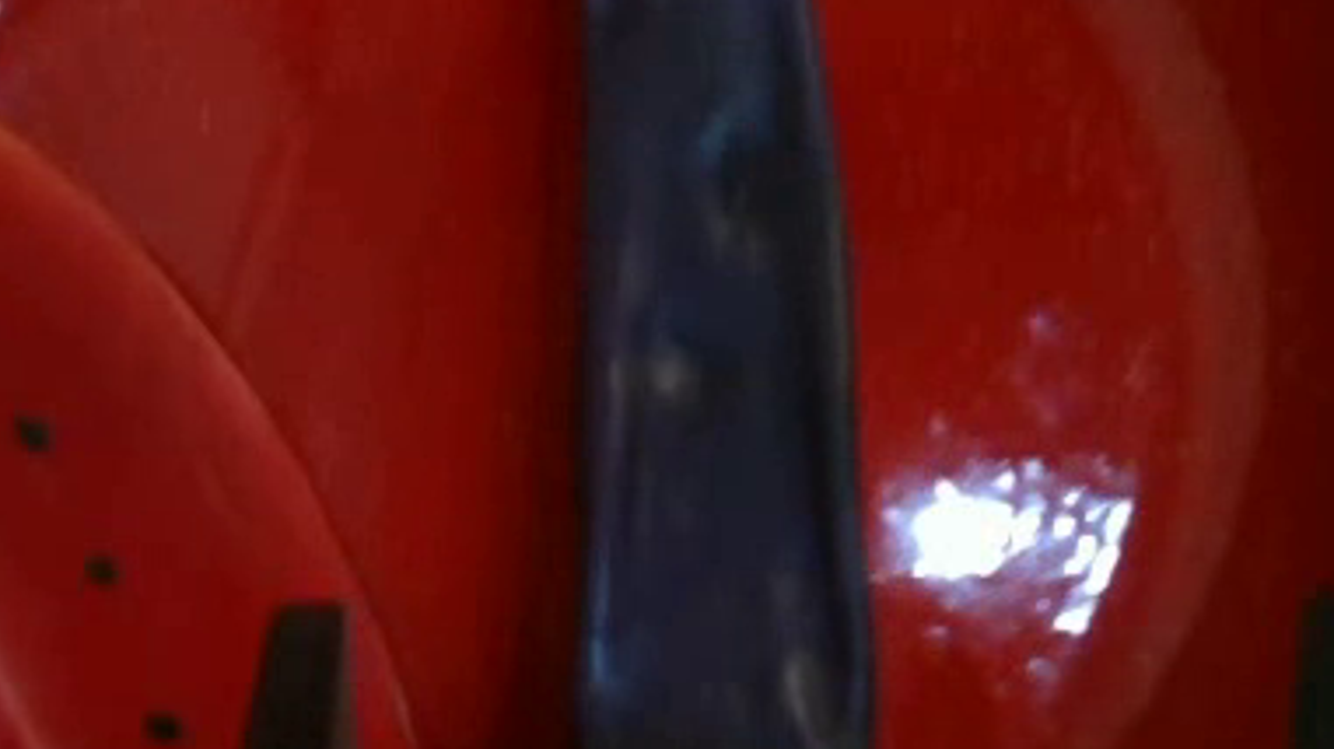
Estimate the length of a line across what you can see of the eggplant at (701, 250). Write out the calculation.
Actual size ~ 3.2 cm
Edge pixels: (585, 253), (844, 248)
Size in pixels = sqrt((844 - 585)**2 + (253 - 248)**2) = 259 px
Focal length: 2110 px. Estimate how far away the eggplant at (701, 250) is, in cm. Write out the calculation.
Depth = focal length * actual size / size in pixels = 2110 * 3.2 / 259 = 26.1 cm
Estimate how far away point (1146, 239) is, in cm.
28.3
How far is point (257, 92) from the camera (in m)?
0.305
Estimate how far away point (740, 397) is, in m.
0.252
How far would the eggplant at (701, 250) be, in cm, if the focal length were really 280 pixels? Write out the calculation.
Depth = focal length * actual size / size in pixels = 280 * 3.2 / 259 = 3.5 cm
